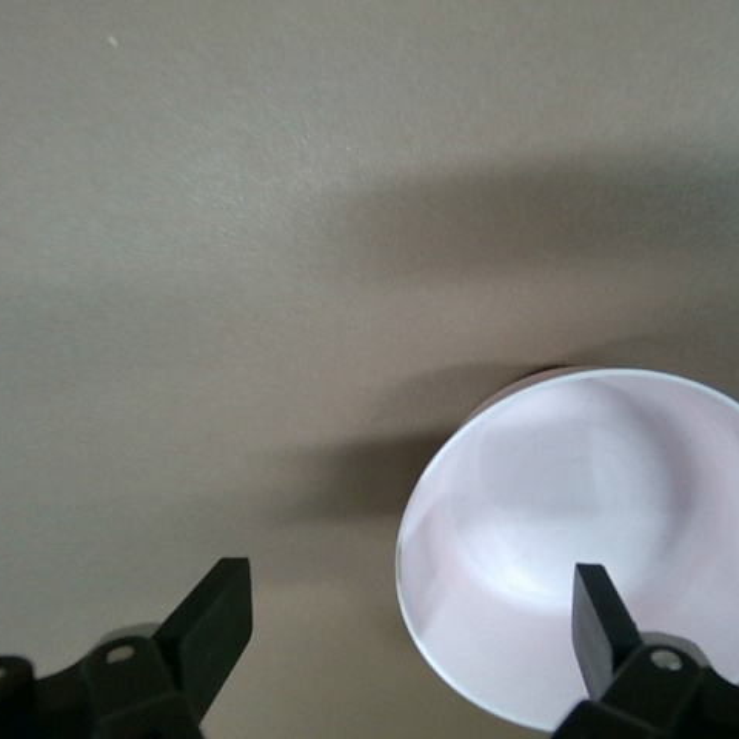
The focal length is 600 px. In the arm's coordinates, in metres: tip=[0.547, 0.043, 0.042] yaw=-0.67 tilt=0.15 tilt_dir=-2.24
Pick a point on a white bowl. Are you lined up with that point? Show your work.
White bowl: at (638, 473)
Spot straight below the gripper: (413, 589)
Error right in the picture ≈ 0.075 m
Error up in the picture ≈ 0.018 m
Picture right, in the arm's axes = (cos(yaw), sin(yaw)) = (cos(-0.67), sin(-0.67)) = (0.784, -0.621)
Picture up, in the arm's axes = (-sin(yaw), cos(yaw)) = (0.621, 0.784)
Move = error right * picture right + error up * picture up = 0.075 * (0.784, -0.621) + 0.018 * (0.621, 0.784) = (0.070, -0.032) m
Goal = tip + move = (0.547, 0.043) + (0.070, -0.032) = (0.617, 0.011) m
Distance to move = sqrt(0.070^2 + (-0.032)^2) = 0.077 m
Lined up (within 0.02 m)? 0.077 >= 0.02, so no
